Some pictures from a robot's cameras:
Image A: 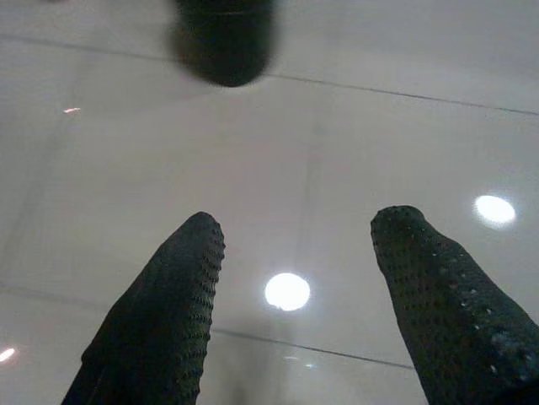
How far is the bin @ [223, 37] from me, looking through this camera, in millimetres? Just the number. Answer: 754
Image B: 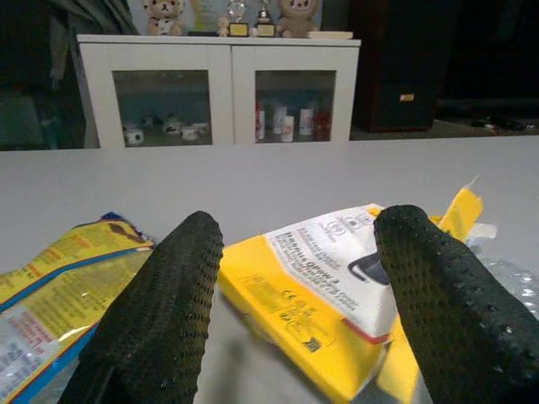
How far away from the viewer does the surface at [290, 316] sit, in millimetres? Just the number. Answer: 180
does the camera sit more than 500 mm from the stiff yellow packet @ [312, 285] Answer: No
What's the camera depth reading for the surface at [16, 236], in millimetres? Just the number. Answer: 301
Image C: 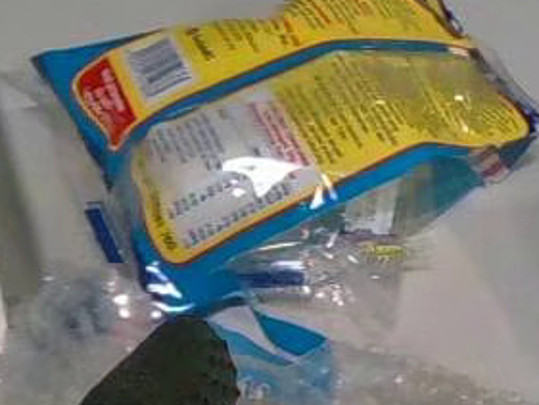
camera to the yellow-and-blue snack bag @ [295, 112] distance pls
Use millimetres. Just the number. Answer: 211
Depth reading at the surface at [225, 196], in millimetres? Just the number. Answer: 201
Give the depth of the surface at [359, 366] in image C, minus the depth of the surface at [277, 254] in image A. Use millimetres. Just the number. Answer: -517
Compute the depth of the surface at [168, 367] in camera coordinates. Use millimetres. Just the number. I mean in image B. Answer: 62
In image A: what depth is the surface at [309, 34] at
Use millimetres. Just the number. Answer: 898
